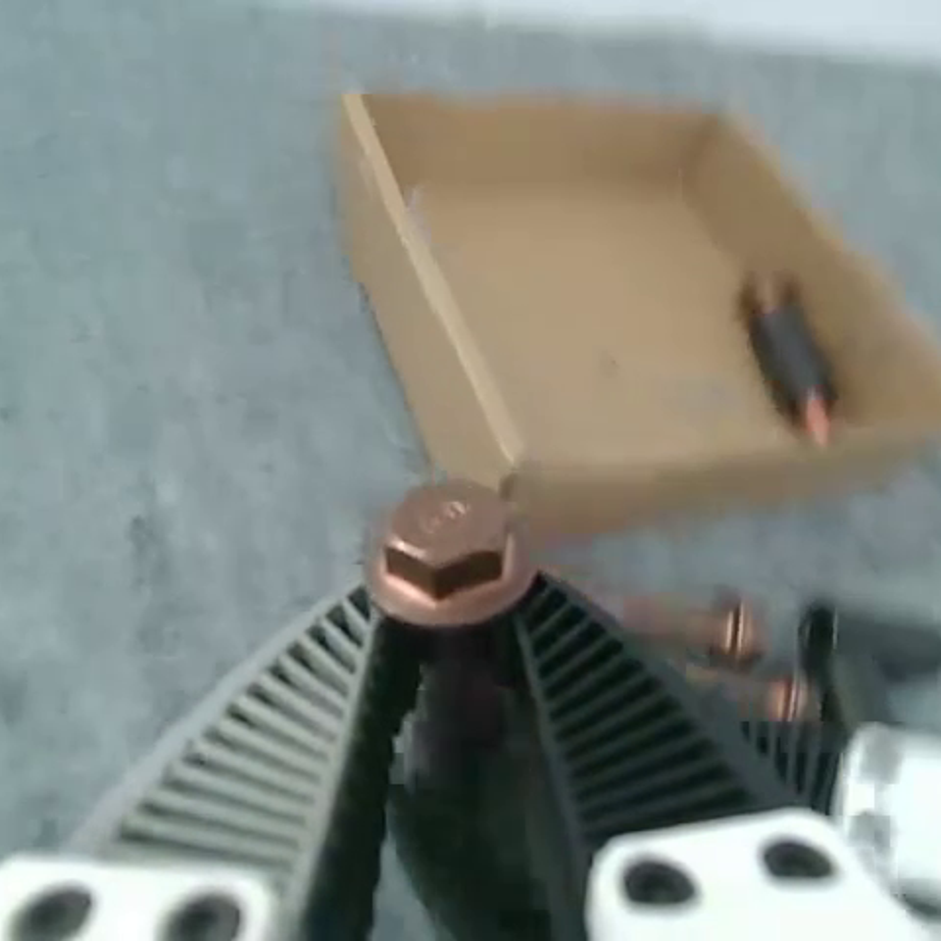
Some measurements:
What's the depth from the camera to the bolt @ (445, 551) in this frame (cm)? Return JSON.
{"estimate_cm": 11.0}
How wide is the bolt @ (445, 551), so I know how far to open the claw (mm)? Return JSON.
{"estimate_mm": 21}
